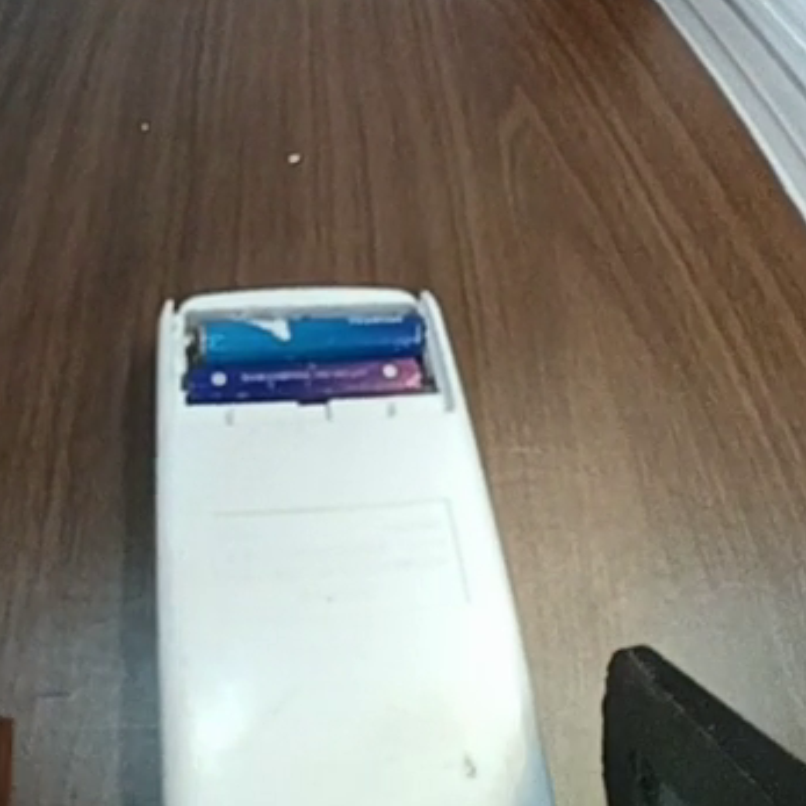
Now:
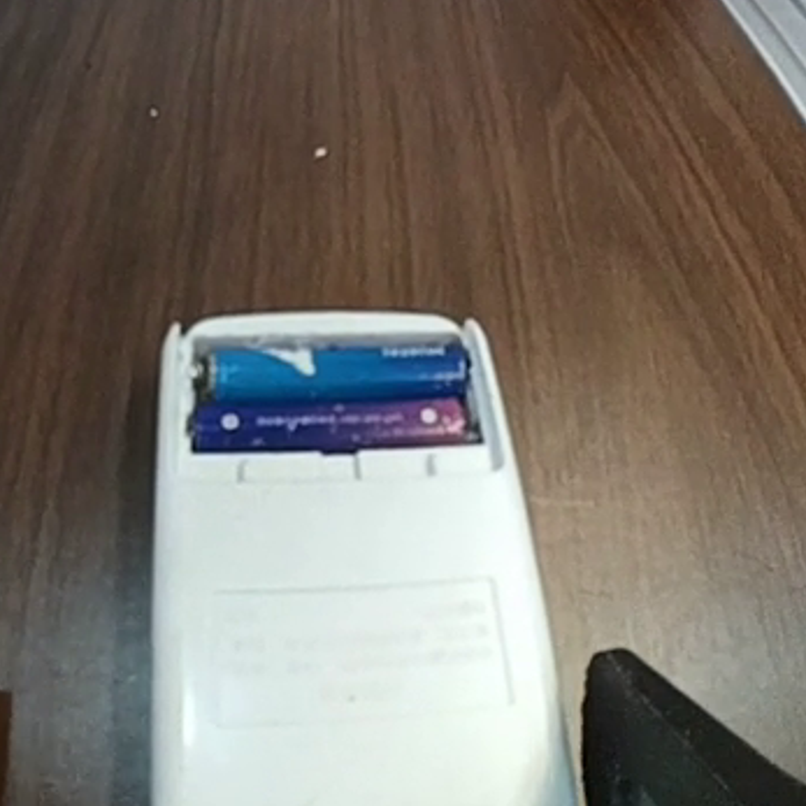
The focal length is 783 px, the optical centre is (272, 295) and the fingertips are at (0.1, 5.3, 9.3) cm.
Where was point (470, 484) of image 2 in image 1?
[426, 423]
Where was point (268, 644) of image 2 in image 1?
[256, 556]
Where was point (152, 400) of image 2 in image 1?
[150, 365]
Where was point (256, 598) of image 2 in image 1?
[244, 518]
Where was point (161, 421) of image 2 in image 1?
[159, 379]
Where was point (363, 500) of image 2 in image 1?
[334, 438]
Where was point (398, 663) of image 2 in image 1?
[368, 569]
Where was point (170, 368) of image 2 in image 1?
[166, 336]
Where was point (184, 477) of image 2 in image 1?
[181, 422]
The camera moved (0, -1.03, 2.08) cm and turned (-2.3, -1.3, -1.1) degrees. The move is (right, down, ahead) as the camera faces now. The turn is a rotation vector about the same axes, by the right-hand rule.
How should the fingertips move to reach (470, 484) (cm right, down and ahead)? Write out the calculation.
In image 1: (426, 423)
Lens distortion: small
With the camera's turn undone = (426, 423) rotated by (2.3, 1.3, 1.1) degrees = (441, 395)
Parallax in y = 395 - 484 = -89 px
Pixels from centre = 395 - 295 = 100 px
Depth = (focal length * move down - pixels from centre * move ahead) / parallax = (783 * (-1.03) - 100 * 2.08) / (-89) = (-806.49 - 208) / (-89) = -1014.49 / (-89) = 11.4 cm
Right of the camera: about 3.0 cm
Down from the camera: about 2.8 cm
From the fingertips = (right, down, depth) - fingertips = (3.0, 2.8, 11.4) - (0.1, 5.3, 9.3) = (2.9, -2.5, 2.1) cm
Between the fingers? no
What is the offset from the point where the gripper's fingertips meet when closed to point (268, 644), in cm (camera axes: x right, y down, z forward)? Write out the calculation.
In image 1: (256, 556)
Lens distortion: too large to triangulate
Depth by eye: about 9.2 cm
Right of the camera: about -0.1 cm
Down from the camera: about 4.4 cm
From the fingertips = (right, down, depth) - fingertips = (-0.1, 4.4, 9.2) - (0.1, 5.3, 9.3) = (-0.2, -0.9, -0.1) cm
Between the fingers? yes
